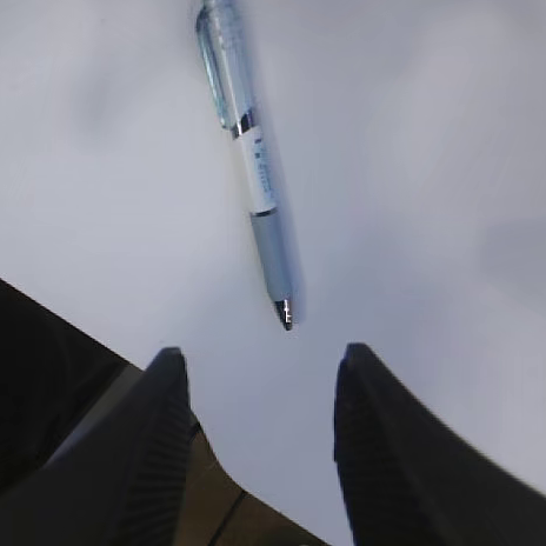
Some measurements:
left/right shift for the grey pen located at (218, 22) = 0.012 m to the left.
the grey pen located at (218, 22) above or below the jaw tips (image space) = Above.
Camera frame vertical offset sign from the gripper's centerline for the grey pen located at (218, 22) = Up.
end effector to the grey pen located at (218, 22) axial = 0.129 m.
